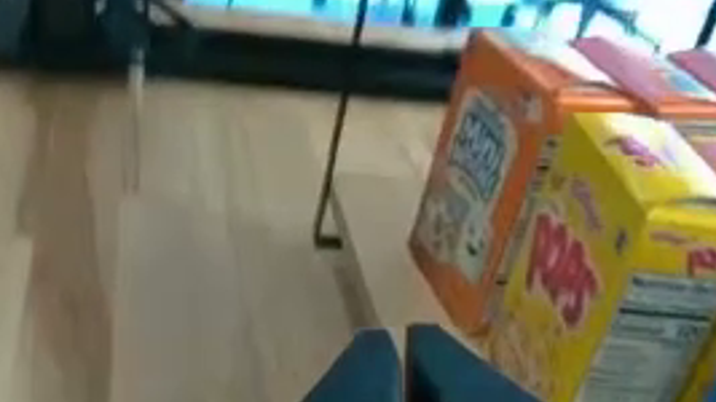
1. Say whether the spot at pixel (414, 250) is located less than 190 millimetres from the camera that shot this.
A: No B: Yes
A: No
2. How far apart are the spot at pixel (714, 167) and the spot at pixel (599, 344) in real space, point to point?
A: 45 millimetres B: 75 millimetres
B: 75 millimetres
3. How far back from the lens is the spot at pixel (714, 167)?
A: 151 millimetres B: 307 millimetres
B: 307 millimetres
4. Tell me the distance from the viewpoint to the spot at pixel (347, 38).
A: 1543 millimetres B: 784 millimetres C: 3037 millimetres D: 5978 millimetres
B: 784 millimetres
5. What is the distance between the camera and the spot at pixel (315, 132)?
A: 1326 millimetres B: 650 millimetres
B: 650 millimetres
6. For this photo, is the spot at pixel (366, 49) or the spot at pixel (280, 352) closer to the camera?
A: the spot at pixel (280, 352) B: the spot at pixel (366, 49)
A: the spot at pixel (280, 352)
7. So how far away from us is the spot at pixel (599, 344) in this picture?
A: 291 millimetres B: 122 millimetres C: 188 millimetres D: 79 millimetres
A: 291 millimetres
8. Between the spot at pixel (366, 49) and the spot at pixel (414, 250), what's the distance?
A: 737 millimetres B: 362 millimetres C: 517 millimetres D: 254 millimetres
B: 362 millimetres
